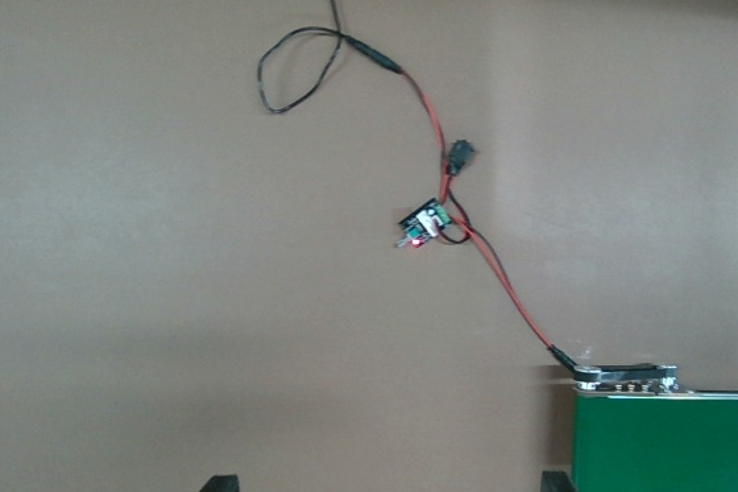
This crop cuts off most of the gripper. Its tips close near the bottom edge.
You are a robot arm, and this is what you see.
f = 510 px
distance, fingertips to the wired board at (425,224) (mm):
422
